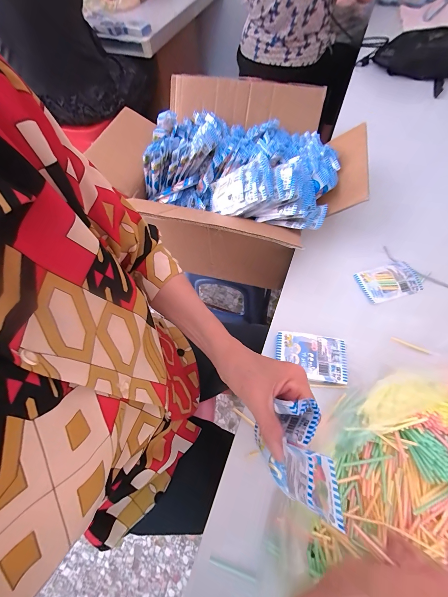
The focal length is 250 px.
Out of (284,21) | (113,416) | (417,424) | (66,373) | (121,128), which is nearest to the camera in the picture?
(66,373)

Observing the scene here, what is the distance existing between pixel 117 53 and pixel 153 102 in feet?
0.654

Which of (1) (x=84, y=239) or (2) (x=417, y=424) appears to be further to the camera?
(2) (x=417, y=424)

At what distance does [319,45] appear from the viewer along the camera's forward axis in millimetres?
1022

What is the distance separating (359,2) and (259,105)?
2.525ft

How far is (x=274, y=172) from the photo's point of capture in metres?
0.480

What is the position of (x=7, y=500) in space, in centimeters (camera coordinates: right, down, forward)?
(-14.5, 13.6, 16.9)

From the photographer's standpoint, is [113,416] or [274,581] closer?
[113,416]

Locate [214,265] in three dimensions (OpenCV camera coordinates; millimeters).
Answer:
(-28, -94, 712)

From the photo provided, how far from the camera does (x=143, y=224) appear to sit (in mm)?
350

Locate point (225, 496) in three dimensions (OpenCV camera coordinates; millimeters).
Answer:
(2, 293, 374)

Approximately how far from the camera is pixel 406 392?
1.131 feet

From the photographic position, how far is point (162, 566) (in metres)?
0.824

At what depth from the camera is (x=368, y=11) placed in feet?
3.180

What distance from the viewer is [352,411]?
0.347 meters

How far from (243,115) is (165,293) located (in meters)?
0.595

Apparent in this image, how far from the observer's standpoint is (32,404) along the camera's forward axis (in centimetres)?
17.9

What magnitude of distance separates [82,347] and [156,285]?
0.453ft

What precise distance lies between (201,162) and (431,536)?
704 millimetres

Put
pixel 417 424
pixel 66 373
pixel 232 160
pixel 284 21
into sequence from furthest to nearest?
pixel 284 21, pixel 232 160, pixel 417 424, pixel 66 373

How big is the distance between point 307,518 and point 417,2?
6.261 feet

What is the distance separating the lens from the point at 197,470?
1.700 feet

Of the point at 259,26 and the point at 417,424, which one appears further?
the point at 259,26
